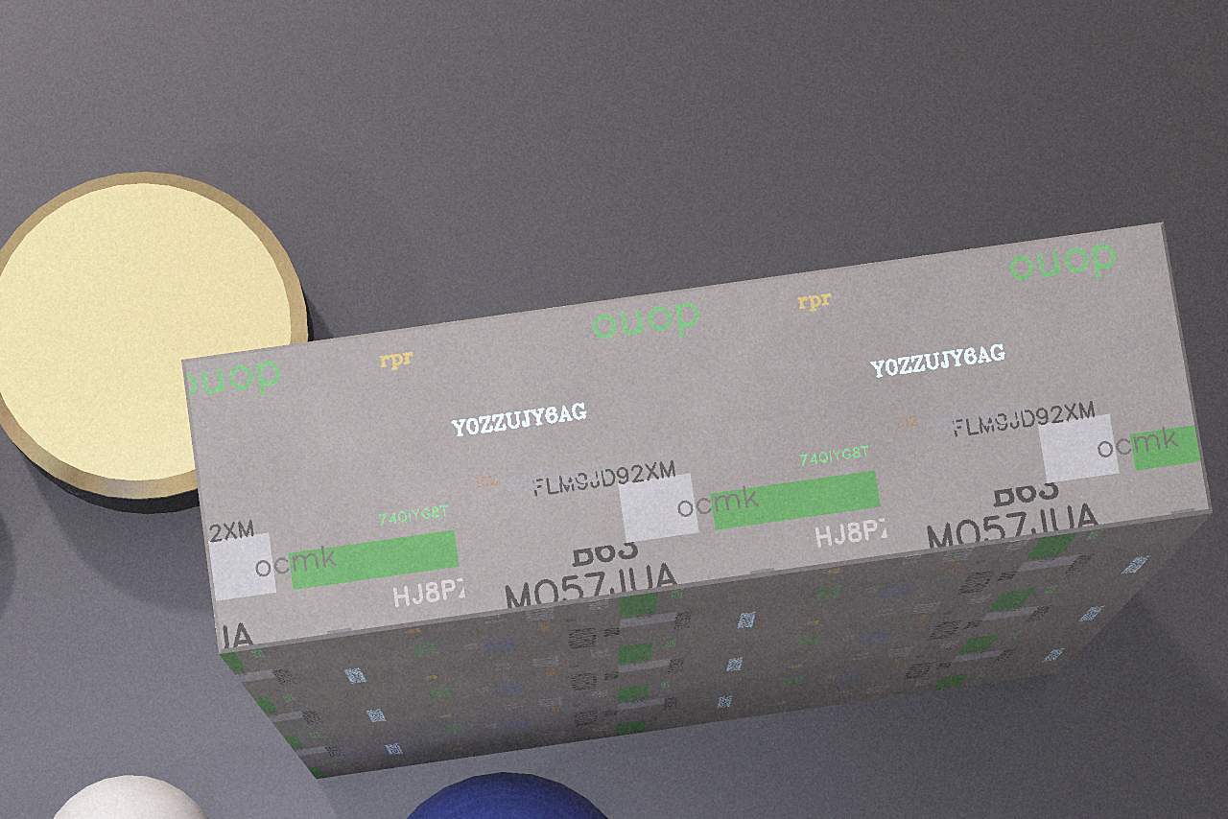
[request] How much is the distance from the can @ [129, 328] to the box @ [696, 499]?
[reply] approx. 0.294 m
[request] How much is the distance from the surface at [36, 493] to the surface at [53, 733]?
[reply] approx. 0.063 m
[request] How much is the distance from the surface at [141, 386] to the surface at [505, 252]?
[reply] approx. 0.106 m
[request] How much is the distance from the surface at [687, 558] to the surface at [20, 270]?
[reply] approx. 0.316 m
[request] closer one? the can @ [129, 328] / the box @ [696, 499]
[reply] the box
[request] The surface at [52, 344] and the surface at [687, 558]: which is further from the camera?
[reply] the surface at [52, 344]
